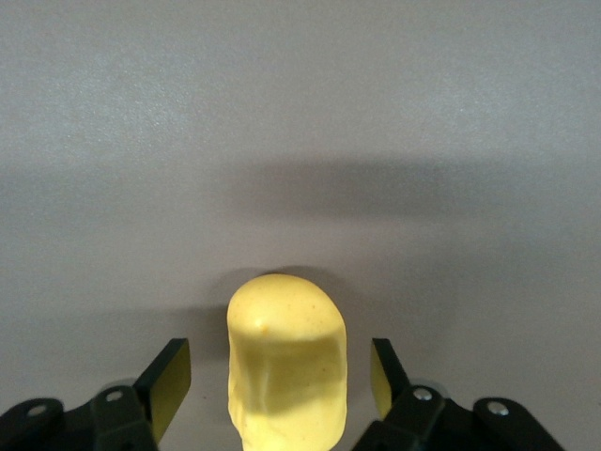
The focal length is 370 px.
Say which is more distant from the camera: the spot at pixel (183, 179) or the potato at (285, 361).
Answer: the spot at pixel (183, 179)
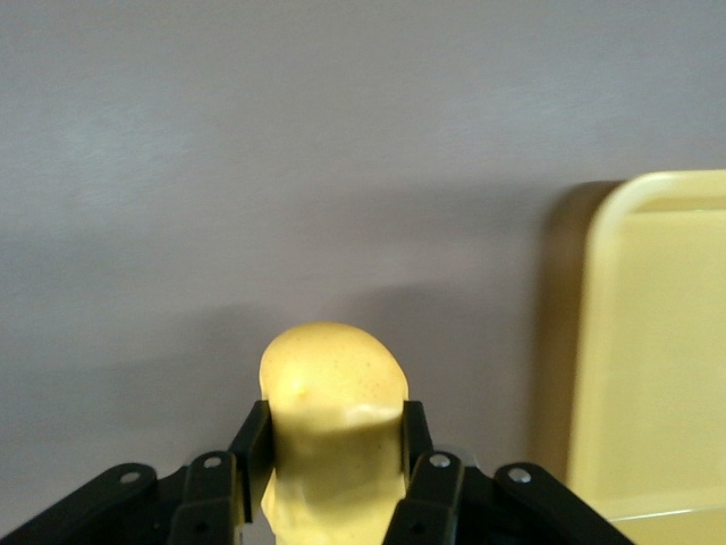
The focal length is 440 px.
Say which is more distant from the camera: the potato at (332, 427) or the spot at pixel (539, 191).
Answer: the spot at pixel (539, 191)
